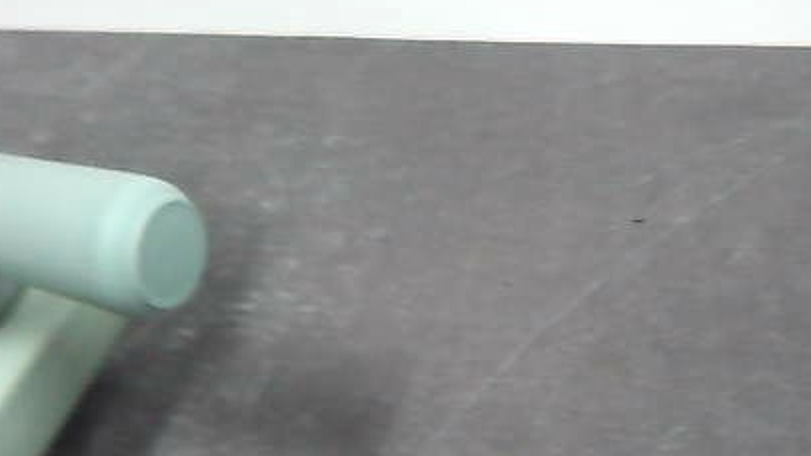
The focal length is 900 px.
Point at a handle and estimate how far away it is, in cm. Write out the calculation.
Location: (112, 239)
Edge pixels: (6, 276), (40, 161)
Apparent size = √((40 − 6)² + (276 − 161)²) = 120 px
Real size ≈ 2.7 cm
Distance = focal length × real size / apparent size = 900 × 2.7 / 120 = 20.2 cm
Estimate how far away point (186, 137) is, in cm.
52.4
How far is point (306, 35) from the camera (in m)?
0.681
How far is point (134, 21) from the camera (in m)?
0.684
